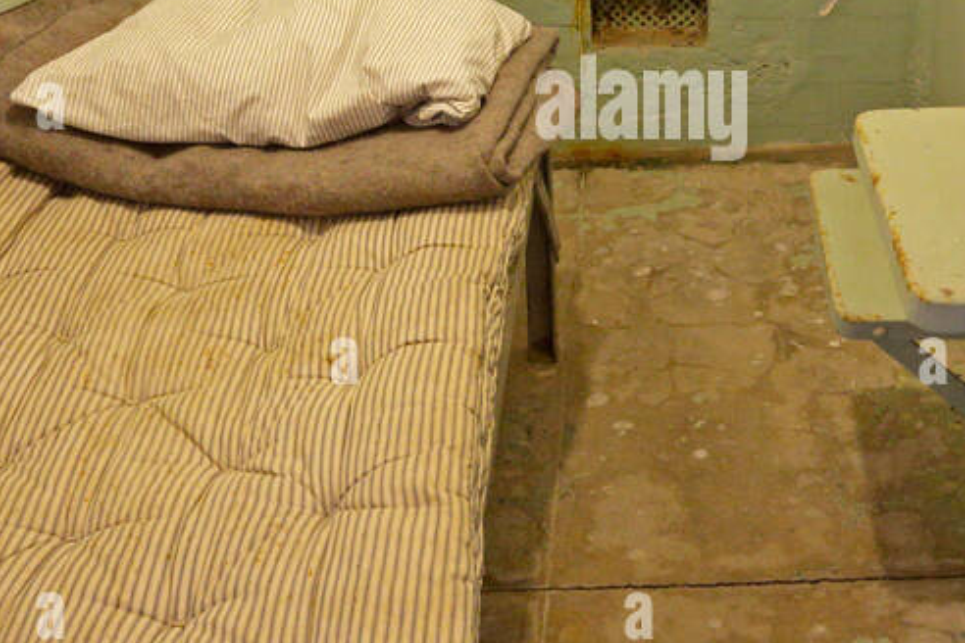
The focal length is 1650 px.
Query: Is the surface at (569,516) nearer than 1.2 metres to the camera or not? (Y/N)
Result: N
Query: How far is the gray folded blanket from me, looking through this camera? Give it in m. Round it.
Result: about 2.0 metres
Query: From the surface at (703,100), how far is the bed located at (61,602)? Give it in m. Round it.
Result: about 1.9 metres
Query: Work out how far the bed leg located at (540,263) is from the gray folded blanket located at (234,169). Give it in m. Round it.
Result: about 0.6 metres
Query: Along the viewing direction, how far away is the bed? Give it in m. Round it.
Result: about 1.4 metres
